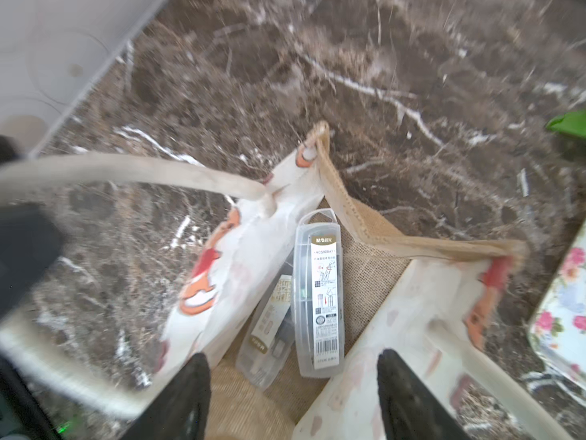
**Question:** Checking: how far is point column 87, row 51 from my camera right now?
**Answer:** Approximately 383 millimeters.

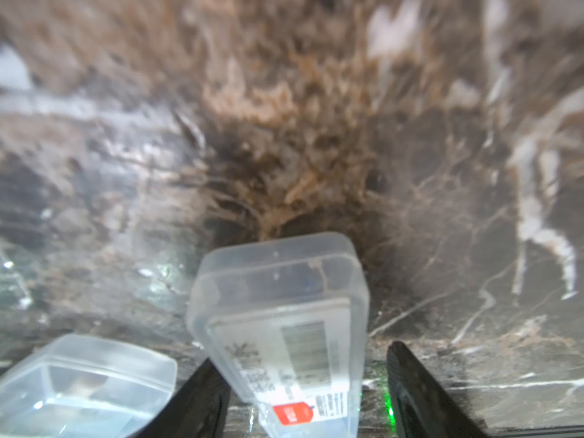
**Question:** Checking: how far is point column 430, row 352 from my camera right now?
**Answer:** Approximately 111 millimeters.

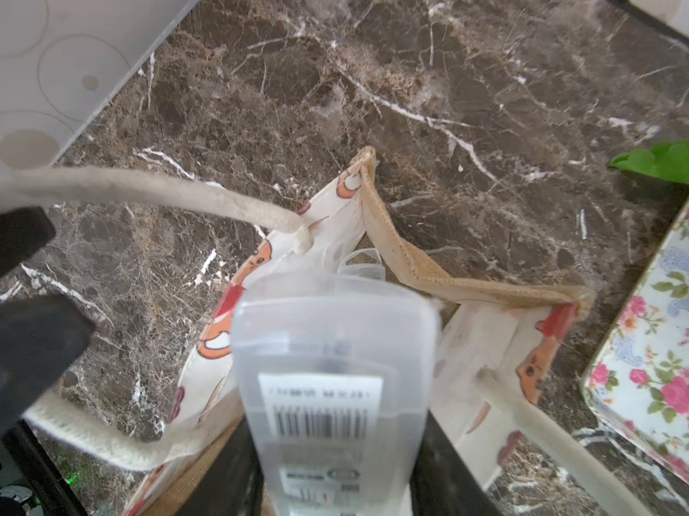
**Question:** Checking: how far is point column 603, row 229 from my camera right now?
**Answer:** Approximately 272 millimeters.

